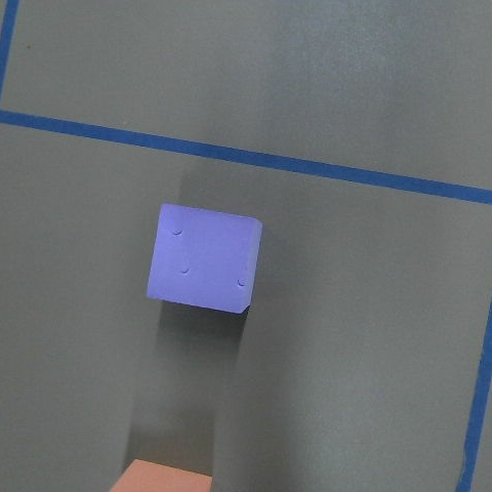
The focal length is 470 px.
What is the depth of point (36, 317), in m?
0.366
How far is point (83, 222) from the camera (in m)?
0.364
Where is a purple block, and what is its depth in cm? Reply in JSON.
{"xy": [205, 248], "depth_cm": 29.4}
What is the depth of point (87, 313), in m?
0.362
